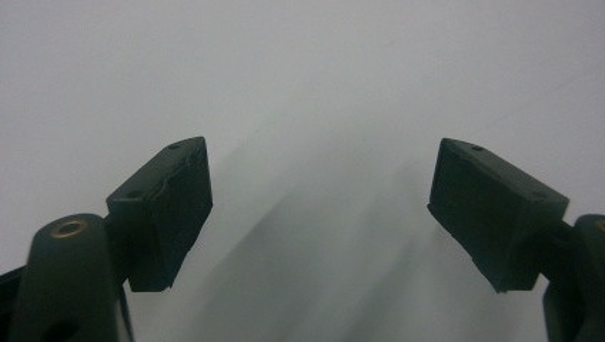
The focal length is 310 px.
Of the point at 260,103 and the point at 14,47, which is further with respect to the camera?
the point at 14,47

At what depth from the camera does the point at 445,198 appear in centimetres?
9.6

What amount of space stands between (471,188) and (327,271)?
54 millimetres

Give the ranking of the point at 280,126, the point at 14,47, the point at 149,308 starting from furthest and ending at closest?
the point at 14,47 > the point at 280,126 > the point at 149,308

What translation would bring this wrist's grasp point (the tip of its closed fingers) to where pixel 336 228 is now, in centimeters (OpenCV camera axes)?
(0.8, 2.6, 0.8)

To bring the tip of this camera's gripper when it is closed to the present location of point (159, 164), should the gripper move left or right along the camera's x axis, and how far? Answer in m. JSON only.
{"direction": "left", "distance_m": 0.044}

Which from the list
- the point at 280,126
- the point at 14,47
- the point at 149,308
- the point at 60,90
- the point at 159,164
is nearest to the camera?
the point at 159,164

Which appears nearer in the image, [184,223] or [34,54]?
[184,223]

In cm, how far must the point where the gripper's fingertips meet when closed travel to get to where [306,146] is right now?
2.8

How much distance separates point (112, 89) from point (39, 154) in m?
0.046

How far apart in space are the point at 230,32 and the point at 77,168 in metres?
0.105

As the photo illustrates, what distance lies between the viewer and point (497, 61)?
150 mm

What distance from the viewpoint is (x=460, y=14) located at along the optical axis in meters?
0.168

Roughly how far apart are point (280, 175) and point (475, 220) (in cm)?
7.3

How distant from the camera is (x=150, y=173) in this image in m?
0.080

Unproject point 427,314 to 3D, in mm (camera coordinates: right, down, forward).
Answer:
(40, 46, 100)

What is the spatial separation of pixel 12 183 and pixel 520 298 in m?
0.205

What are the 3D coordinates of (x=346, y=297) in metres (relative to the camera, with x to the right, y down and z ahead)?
(0.015, 0.042, 0.104)

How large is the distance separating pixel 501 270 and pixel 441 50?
12.0cm

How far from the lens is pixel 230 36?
0.173 metres

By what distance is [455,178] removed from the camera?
0.091 metres

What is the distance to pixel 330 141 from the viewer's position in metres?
0.135

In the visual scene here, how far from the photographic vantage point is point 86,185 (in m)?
0.133

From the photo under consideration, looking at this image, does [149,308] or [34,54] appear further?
[34,54]

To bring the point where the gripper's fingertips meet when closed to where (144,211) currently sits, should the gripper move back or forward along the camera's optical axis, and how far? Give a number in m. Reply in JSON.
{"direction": "back", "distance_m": 0.039}

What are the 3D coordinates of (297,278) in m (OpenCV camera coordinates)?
(-0.002, 0.038, 0.108)

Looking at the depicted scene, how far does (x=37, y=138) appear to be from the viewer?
0.148 m
